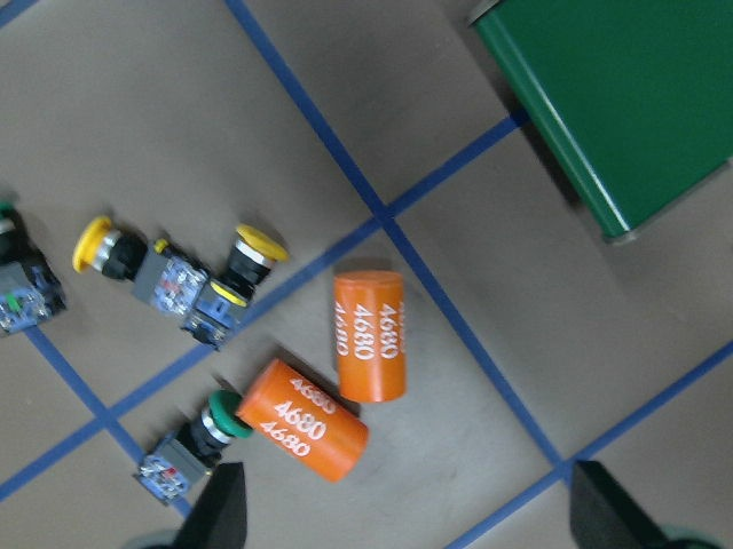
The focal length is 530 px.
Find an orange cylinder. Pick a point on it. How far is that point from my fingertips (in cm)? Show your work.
Where the fingertips would meet: pixel (410, 466), depth ≈ 16.0 cm
Orange cylinder: pixel (283, 405), depth ≈ 33.3 cm
Forward = object depth − fingertip depth = 33.3 − 16.0 = 17.3 cm
Right of the fingertips ≈ -6.7 cm
Down from the fingertips ≈ 2.4 cm
Straight-line distance = √(forward² + right² + down²) = √(17.3² + (-6.7)² + 2.4²) = 18.7 cm
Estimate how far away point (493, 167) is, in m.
0.368
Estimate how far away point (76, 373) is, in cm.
36.0
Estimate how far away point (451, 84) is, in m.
0.357
